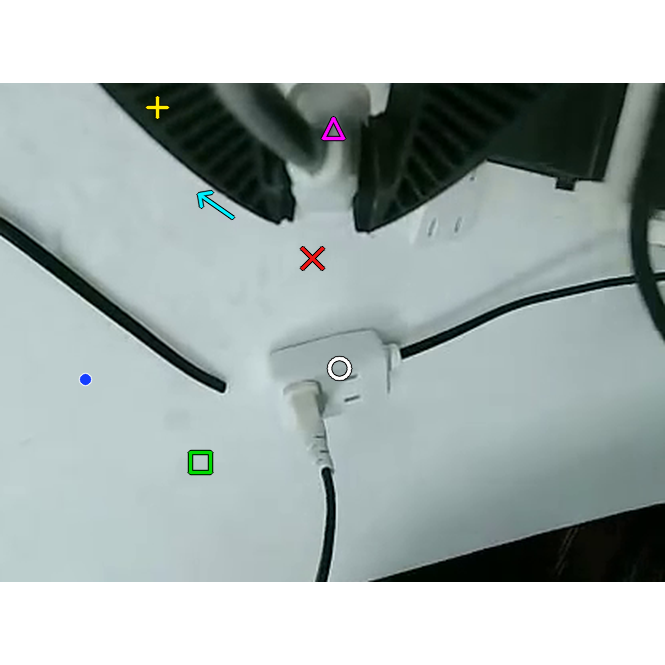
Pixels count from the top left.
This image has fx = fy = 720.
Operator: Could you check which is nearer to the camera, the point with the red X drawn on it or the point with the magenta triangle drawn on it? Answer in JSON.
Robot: {"result": "point with the magenta triangle drawn on it"}
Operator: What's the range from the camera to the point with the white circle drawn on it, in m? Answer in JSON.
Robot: {"result_m": 0.286}
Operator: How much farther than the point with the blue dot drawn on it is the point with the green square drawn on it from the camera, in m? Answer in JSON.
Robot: {"result_m": 0.045}
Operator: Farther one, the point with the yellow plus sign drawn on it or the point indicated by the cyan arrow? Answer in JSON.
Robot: {"result": "point indicated by the cyan arrow"}
